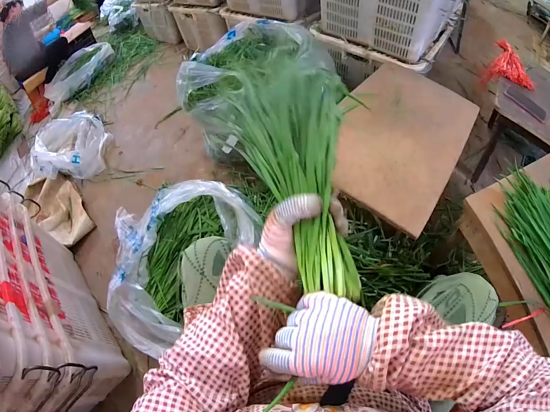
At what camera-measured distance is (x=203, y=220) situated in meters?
0.884

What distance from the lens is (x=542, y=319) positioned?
1.225 feet

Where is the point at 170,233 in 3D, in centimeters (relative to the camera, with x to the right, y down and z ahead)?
(-34.1, 8.6, 90.3)

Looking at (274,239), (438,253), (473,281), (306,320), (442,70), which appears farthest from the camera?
(442,70)

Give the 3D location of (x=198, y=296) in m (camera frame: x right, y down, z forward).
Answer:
(-0.125, 0.142, 0.438)

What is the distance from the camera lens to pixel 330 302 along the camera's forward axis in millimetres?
267

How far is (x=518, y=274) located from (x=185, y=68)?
1.091 m

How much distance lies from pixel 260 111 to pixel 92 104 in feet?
5.840

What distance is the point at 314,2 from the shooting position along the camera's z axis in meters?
1.015

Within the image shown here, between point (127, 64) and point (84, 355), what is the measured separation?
195.7 centimetres

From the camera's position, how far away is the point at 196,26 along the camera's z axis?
139.2cm

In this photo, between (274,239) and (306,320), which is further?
(274,239)

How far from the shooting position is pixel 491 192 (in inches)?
20.48

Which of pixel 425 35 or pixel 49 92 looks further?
pixel 49 92

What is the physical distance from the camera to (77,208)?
109.7cm

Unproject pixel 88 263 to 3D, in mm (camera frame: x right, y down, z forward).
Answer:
(-766, 222, 993)

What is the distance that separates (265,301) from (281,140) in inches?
7.57

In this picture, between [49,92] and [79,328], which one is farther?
[49,92]

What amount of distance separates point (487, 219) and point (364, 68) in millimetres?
725

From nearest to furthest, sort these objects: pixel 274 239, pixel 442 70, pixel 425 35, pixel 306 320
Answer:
pixel 306 320 < pixel 274 239 < pixel 425 35 < pixel 442 70

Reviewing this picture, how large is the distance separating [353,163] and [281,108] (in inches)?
12.53

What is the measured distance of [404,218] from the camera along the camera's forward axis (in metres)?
0.570

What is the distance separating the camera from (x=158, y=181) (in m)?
1.185
